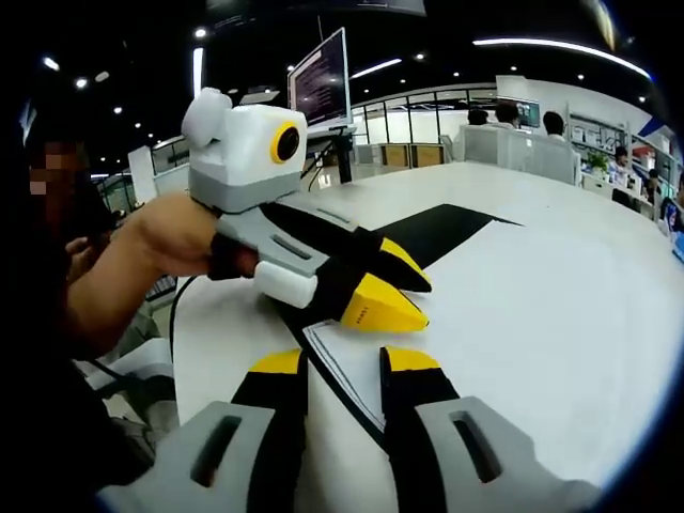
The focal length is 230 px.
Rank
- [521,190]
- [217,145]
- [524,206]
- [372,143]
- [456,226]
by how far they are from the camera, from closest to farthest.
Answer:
[217,145] < [456,226] < [524,206] < [521,190] < [372,143]

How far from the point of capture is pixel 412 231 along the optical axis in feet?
0.90

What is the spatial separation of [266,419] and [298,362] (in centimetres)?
3.9

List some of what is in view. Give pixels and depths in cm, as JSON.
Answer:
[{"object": "monitor", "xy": [321, 76], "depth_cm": 41.6}, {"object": "cover", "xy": [444, 230], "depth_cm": 26.5}]

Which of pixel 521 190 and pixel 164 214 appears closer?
pixel 164 214

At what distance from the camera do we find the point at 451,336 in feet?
0.41

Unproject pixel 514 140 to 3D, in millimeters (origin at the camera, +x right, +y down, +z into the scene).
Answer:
(868, -571, 781)

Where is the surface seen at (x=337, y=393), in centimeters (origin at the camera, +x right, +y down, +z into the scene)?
(-0.3, 7.5, 10.3)

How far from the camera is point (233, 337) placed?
0.15 m

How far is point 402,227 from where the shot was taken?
291 millimetres

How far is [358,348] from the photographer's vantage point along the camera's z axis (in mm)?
128

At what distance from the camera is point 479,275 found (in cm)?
17.3

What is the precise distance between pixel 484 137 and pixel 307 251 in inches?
63.12

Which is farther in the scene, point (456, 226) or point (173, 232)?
point (456, 226)

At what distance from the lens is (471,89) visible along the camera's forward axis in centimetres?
354.0

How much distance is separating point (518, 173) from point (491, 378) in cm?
96.4

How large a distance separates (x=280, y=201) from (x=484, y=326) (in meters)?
0.17

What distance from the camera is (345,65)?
338 millimetres
